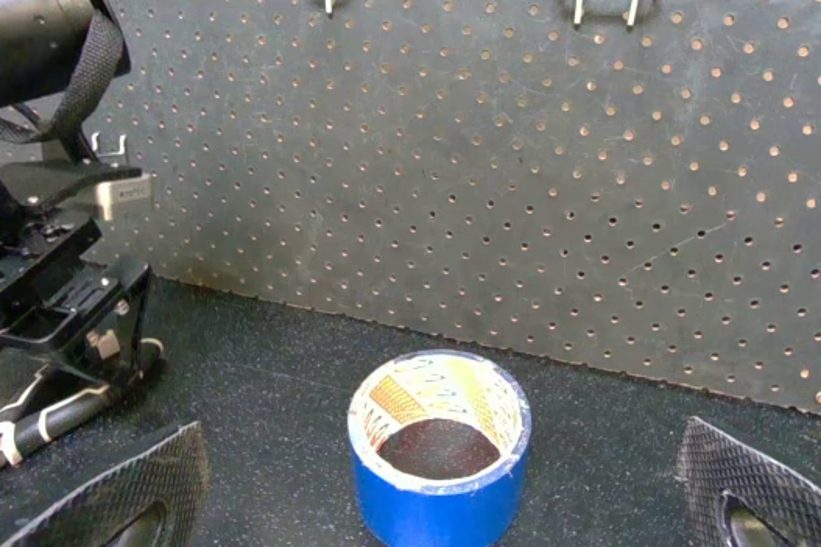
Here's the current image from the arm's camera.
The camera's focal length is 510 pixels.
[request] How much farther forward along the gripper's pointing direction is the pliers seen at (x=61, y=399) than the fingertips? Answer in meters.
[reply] About 0.16 m
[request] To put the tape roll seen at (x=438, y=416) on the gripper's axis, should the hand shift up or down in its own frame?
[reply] Down
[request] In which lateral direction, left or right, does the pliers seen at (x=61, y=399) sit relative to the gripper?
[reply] Left
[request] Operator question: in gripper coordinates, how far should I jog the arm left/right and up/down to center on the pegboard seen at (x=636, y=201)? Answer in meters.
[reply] Right by 0.11 m; down by 0.04 m
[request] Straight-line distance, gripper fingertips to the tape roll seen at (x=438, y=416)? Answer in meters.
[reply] About 0.20 m
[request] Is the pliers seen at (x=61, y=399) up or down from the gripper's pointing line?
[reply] Down
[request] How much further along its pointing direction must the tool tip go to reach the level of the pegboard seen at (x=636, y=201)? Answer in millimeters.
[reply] About 224 mm
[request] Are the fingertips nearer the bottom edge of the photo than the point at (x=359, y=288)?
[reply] Yes
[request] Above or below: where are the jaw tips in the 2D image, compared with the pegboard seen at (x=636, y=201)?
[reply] Below
